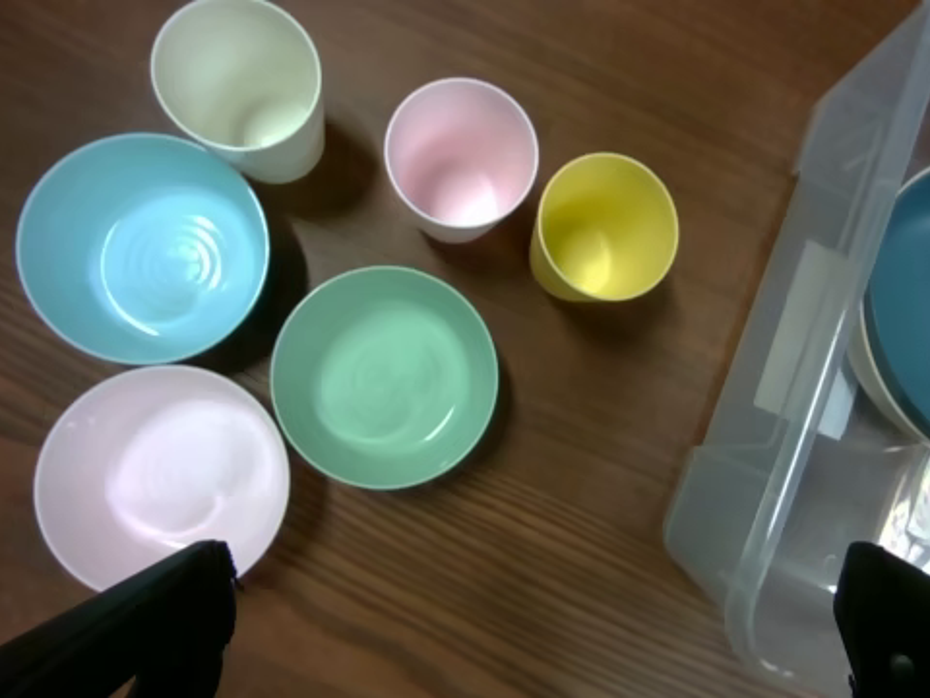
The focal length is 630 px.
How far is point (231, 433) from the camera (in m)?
0.359
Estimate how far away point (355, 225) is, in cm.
38.2
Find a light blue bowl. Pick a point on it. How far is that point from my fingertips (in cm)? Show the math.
Where the fingertips would meet: pixel (532, 573), depth ≈ 9.5 cm
Light blue bowl: pixel (140, 225), depth ≈ 35.8 cm
Ahead = object depth - fingertip depth = 35.8 - 9.5 = 26.3 cm
Right of the fingertips ≈ -22.7 cm
Down from the fingertips ≈ -10.5 cm
Total distance = √(ahead² + right² + down²) = √(26.3² + (-22.7)² + (-10.5)²) = 36.3 cm
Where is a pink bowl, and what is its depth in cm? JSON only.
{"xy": [161, 474], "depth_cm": 35.2}
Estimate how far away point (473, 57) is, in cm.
40.3
